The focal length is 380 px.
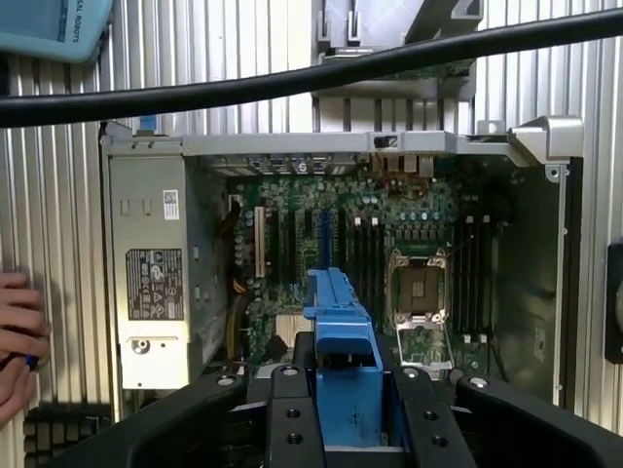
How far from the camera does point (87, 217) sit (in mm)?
506

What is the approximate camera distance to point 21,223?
506 mm

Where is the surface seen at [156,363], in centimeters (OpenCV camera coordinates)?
(-14.0, 11.3, 34.4)

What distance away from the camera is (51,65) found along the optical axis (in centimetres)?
48.8

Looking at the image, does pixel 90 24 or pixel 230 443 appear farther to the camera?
pixel 90 24

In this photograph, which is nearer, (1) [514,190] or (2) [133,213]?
(2) [133,213]

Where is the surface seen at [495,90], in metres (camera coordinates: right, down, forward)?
(0.237, -0.190, 0.487)

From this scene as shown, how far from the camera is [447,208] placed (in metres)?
0.479

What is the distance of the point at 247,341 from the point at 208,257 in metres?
0.148

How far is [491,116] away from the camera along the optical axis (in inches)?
19.26

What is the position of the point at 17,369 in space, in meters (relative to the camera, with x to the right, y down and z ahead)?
(-0.365, 0.162, 0.470)

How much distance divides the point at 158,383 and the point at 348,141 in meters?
0.275

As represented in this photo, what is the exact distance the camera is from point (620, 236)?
1.634 feet

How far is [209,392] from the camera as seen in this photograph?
97mm

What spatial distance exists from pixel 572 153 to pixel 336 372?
320mm

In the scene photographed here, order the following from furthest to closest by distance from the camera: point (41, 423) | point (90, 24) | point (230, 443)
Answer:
1. point (41, 423)
2. point (90, 24)
3. point (230, 443)

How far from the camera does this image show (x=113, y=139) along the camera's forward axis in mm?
329

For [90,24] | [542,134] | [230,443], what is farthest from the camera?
[90,24]

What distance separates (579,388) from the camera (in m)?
0.513

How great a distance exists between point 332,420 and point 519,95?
514 mm

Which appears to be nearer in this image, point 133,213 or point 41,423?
point 133,213

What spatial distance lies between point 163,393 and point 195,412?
1.193ft

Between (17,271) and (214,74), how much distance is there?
1.230 feet
